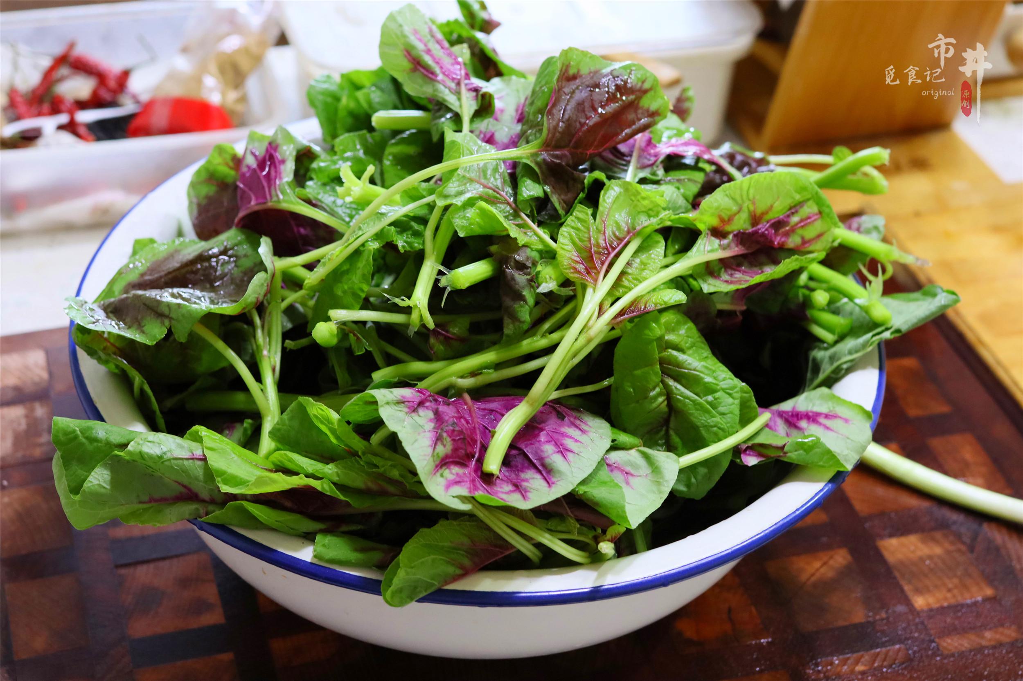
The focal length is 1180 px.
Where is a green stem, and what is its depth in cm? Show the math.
Location: (555, 365)
Endpoints: (485, 471), (643, 228)
Apparent size = sqrt((643 - 485)^2 + (471 - 228)^2) = 290 px
Real size ≈ 10.0 cm
Depth = focal length * real size / apparent size = 1180 * 10.0 / 290 = 40.7 cm
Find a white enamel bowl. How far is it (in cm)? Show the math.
Location: (482, 593)
Endpoints: (83, 403), (709, 587)
Apparent size = sqrt((709 - 83)^2 + (587 - 403)^2) = 652 px
Real size ≈ 22.7 cm
Depth = focal length * real size / apparent size = 1180 * 22.7 / 652 = 41.1 cm
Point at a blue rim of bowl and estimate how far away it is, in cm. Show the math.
Location: (485, 595)
Endpoints: (86, 411), (798, 522)
Apparent size = sqrt((798 - 86)^2 + (522 - 411)^2) = 721 px
Real size ≈ 23.6 cm
Depth = focal length * real size / apparent size = 1180 * 23.6 / 721 = 38.6 cm
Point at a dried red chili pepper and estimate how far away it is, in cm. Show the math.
Location: (49, 76)
Endpoints: (30, 105), (73, 40)
Apparent size = sqrt((73 - 30)^2 + (105 - 40)^2) = 78 px
Real size ≈ 5.4 cm
Depth = focal length * real size / apparent size = 1180 * 5.4 / 78 = 81.7 cm
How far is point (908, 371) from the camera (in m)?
0.62
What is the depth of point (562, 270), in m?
0.41
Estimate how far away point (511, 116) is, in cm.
47.6
